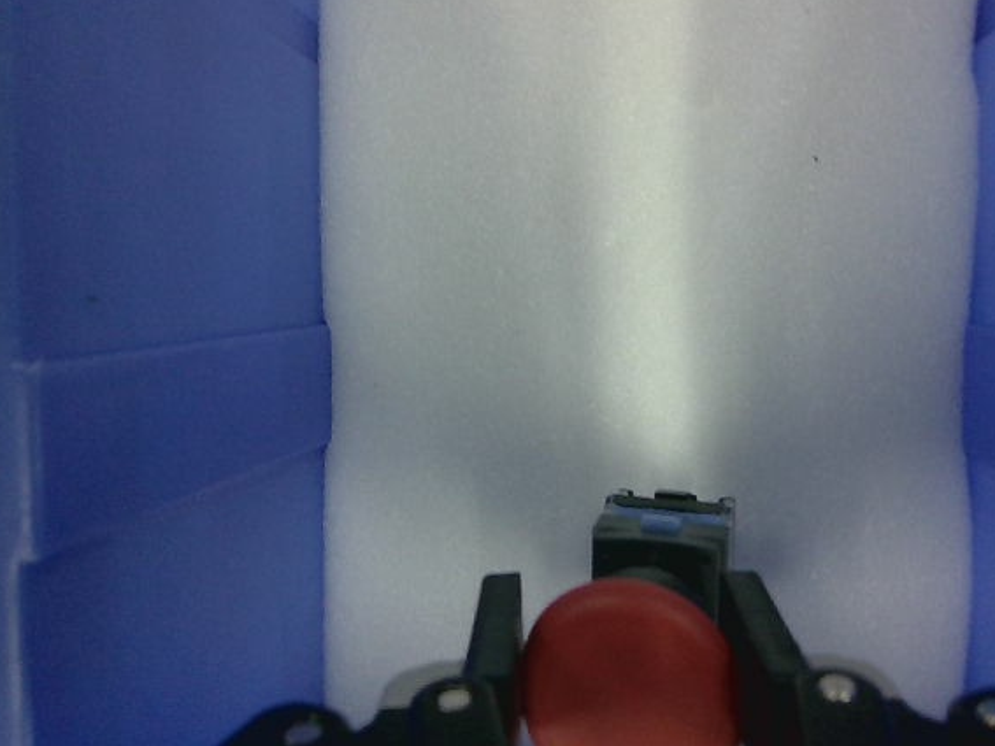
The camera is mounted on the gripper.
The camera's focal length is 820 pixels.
Relative to the red button, the foam in camera depth is farther.
Centring the foam horizontally in the photo means moving it to the left.
best vertical move in the frame to get closer to the foam: up
Toward the foam, the red button must move in the image in this vertical direction: up.
